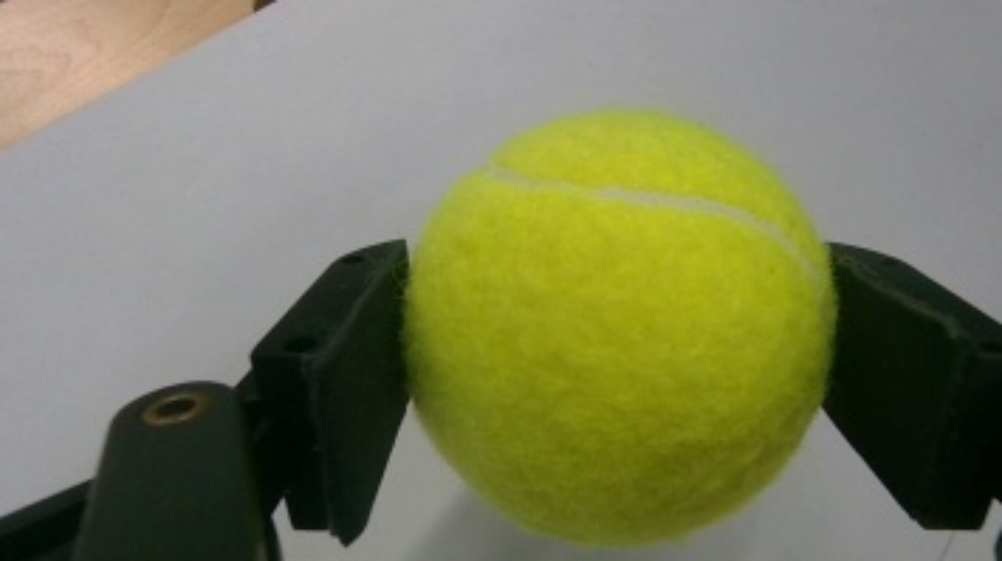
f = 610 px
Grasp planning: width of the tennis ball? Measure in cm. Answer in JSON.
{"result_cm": 6.7}
